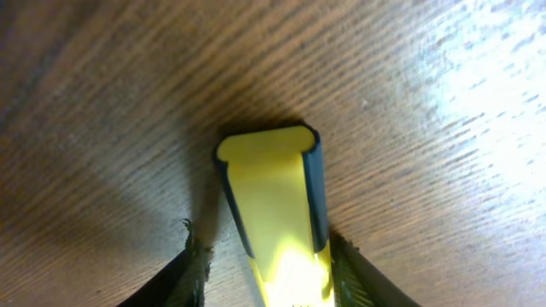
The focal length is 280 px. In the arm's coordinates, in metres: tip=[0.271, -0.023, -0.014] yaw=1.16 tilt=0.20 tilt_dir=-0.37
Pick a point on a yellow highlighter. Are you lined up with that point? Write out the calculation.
Yellow highlighter: pixel (268, 160)
Where the gripper would land: (269, 254)
Error right in the image ≈ 0.000 m
Error up in the image ≈ 0.048 m
Image right, in the arm's axes = (cos(yaw), sin(yaw)) = (cos(1.16), sin(1.16)) = (0.399, 0.917)
Image up, in the arm's axes = (-sin(yaw), cos(yaw)) = (-0.917, 0.399)
Move = error right · image right + error up · image up = 0.000 · (0.399, 0.917) + 0.048 · (-0.917, 0.399) = (-0.044, 0.019) m
Goal = tip + move = (0.271, -0.023) + (-0.044, 0.019) = (0.227, -0.004) m
Length of the move = √((-0.044)² + 0.019²) = 0.048 m
Lined up (within 0.02 m)? 0.048 ≥ 0.02, so no
